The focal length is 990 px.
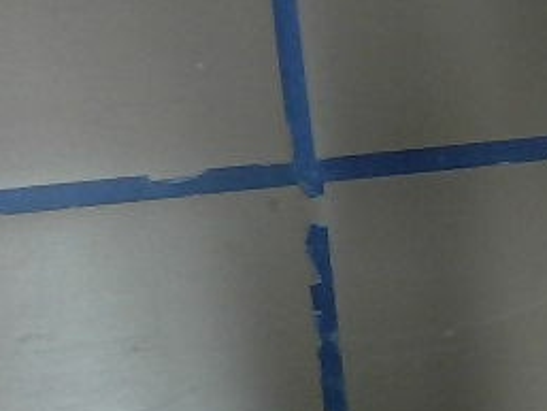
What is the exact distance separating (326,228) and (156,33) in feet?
0.34

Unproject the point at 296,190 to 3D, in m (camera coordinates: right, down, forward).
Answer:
(0.010, -0.006, 0.402)

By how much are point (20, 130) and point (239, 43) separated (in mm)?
92

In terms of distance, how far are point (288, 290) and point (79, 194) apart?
0.09 m

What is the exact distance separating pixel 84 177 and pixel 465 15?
6.51 inches

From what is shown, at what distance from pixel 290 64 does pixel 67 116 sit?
0.09m

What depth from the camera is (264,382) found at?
410 mm

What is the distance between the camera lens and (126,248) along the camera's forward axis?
15.88 inches

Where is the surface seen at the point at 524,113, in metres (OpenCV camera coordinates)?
(0.103, -0.038, 0.401)

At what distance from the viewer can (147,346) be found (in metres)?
0.41

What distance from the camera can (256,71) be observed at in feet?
1.30

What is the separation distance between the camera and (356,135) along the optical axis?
0.40 metres

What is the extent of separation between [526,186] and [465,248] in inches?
1.44

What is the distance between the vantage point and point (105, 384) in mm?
409

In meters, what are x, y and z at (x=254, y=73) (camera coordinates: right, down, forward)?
(-0.007, -0.052, 0.397)

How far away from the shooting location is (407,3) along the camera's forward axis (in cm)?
39.5

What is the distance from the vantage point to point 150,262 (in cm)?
40.4

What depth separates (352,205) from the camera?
403 mm
